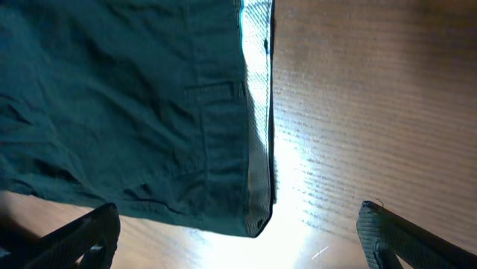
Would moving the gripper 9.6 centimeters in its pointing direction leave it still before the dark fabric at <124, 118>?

yes

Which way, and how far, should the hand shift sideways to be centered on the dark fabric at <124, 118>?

left: 10.0 centimeters

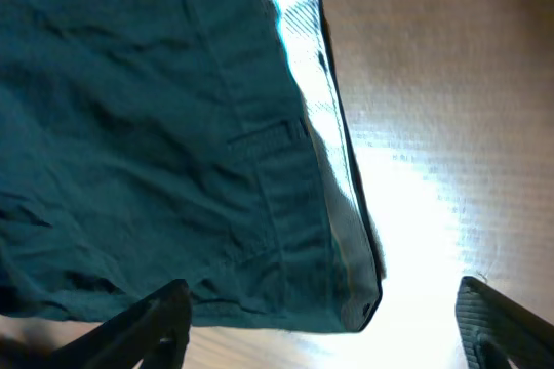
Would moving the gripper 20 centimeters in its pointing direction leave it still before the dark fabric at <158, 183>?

no

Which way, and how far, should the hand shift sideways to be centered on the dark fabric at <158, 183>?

left: 10.6 centimeters

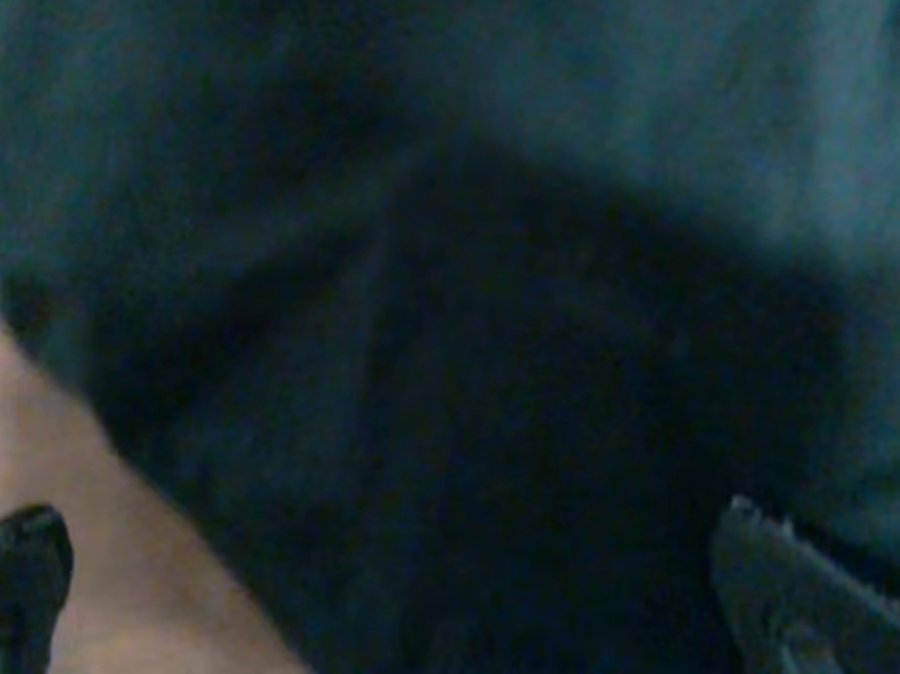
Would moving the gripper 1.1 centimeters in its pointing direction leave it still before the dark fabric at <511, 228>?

yes

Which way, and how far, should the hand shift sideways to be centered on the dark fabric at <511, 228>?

right: 1.9 centimeters

